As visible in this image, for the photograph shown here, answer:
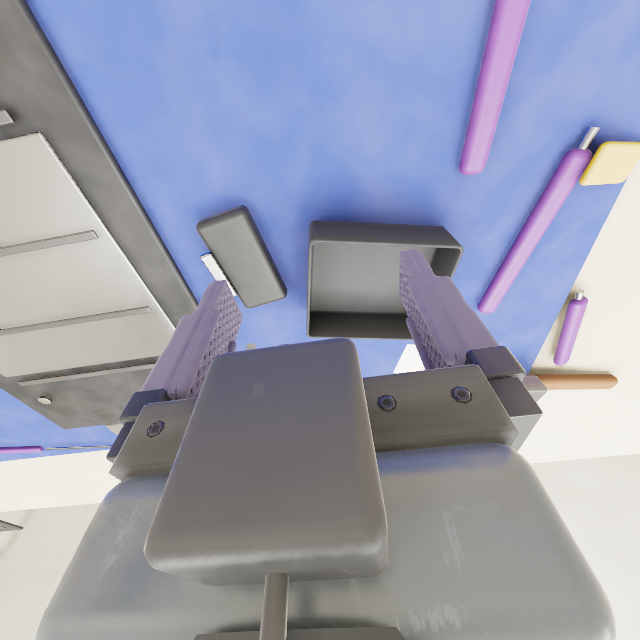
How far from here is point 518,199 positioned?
24.7cm

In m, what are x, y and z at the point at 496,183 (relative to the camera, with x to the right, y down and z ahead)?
(0.153, -0.118, 0.238)

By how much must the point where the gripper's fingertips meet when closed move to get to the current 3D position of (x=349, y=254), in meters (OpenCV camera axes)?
(0.032, -0.046, 0.117)

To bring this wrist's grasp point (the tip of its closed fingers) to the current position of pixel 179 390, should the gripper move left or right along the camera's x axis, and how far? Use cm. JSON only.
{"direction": "left", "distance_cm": 4.7}

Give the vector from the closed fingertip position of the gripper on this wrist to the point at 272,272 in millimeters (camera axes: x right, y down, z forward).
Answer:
(-44, -28, 113)

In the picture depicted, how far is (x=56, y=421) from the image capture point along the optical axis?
17.67 inches

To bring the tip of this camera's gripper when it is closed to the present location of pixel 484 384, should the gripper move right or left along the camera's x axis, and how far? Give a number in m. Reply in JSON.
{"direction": "right", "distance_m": 0.043}

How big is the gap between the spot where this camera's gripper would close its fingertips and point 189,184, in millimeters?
163

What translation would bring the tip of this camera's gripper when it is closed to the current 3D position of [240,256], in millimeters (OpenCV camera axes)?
(-72, -40, 100)

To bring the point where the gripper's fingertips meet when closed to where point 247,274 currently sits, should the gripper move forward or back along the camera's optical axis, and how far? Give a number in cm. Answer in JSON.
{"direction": "forward", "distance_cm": 11.2}

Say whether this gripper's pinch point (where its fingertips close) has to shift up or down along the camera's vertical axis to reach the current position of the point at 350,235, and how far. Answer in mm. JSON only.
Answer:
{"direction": "up", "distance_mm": 52}

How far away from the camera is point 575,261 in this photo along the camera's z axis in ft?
0.948

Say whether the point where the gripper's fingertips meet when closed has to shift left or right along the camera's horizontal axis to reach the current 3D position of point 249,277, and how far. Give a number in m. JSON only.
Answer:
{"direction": "left", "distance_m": 0.067}

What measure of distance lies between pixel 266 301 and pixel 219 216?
0.307 ft

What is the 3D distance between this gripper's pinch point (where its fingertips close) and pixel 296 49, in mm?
162

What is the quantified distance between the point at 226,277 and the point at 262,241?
0.164ft

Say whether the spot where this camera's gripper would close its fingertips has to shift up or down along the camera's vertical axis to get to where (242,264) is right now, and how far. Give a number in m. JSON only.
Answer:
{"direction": "up", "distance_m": 0.034}

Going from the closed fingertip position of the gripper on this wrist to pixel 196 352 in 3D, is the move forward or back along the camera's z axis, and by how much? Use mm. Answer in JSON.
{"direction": "back", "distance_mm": 47}

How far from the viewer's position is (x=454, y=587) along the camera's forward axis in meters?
0.042

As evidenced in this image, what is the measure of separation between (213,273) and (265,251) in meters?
0.054
